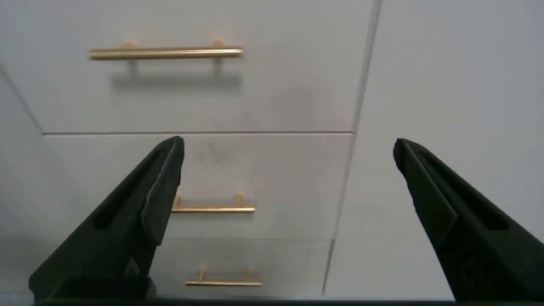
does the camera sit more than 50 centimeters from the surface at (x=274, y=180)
No.
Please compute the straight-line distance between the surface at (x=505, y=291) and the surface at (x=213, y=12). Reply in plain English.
The real-world distance between the surface at (x=505, y=291) and the surface at (x=213, y=12) is approximately 27 centimeters.
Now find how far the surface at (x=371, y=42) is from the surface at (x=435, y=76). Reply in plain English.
The surface at (x=435, y=76) and the surface at (x=371, y=42) sit about 9 centimeters from each other.
